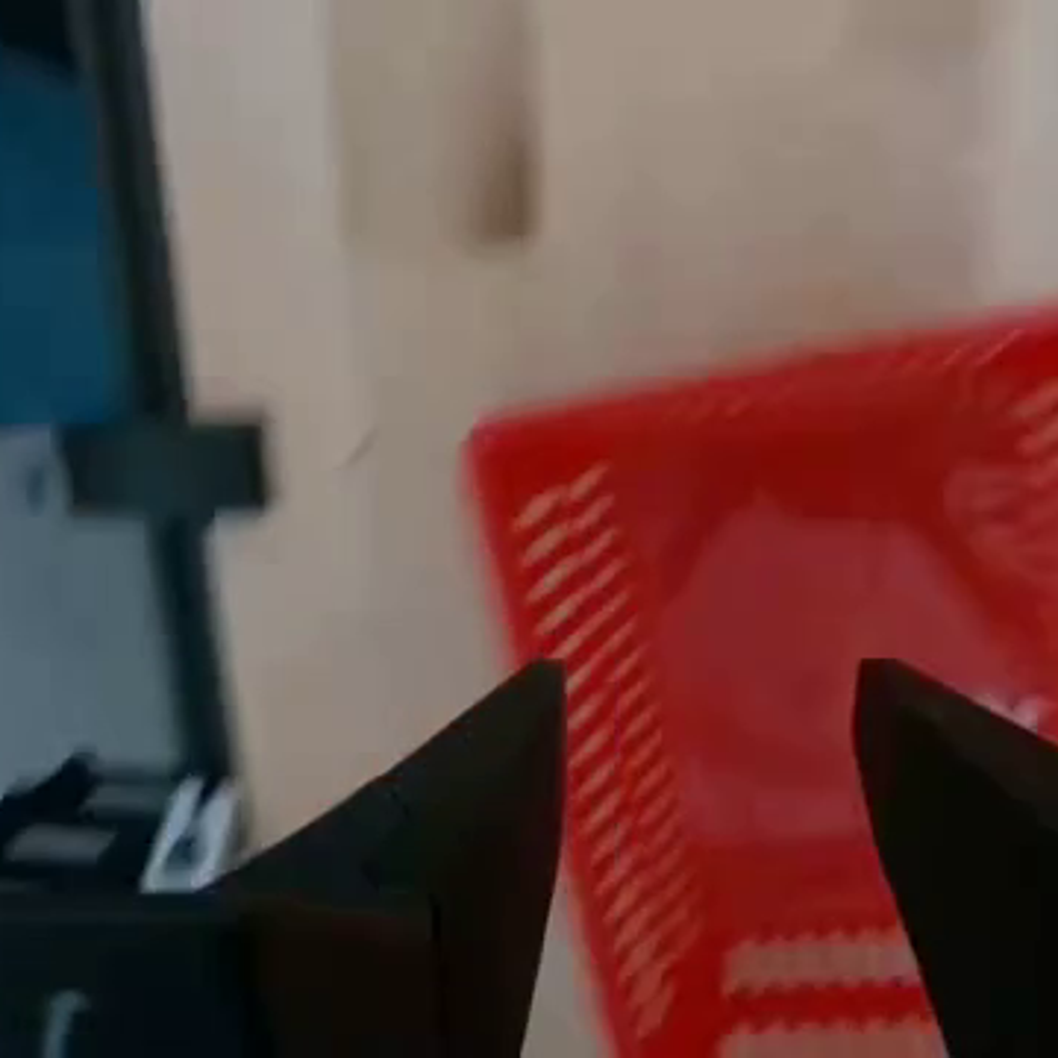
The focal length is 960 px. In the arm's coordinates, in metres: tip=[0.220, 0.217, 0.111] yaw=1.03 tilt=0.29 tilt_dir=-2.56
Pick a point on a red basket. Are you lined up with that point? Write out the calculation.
Red basket: pixel (886, 498)
Spot straight below the gripper: (792, 507)
Error right in the picture ≈ 0.020 m
Error up in the picture ≈ 0.002 m
Picture right, in the arm's axes = (cos(yaw), sin(yaw)) = (cos(1.03), sin(1.03)) = (0.515, 0.857)
Picture up, in the arm's axes = (-sin(yaw), cos(yaw)) = (-0.857, 0.515)
Move = error right × picture right + error up × picture up = 0.020 × (0.515, 0.857) + 0.002 × (-0.857, 0.515) = (0.009, 0.018) m
Goal = tip + move = (0.220, 0.217) + (0.009, 0.018) = (0.229, 0.235) m
Distance to move = √(0.009² + 0.018²) = 0.02012 m
Lined up (within 0.02 m)? 0.02012 ≥ 0.02, so no
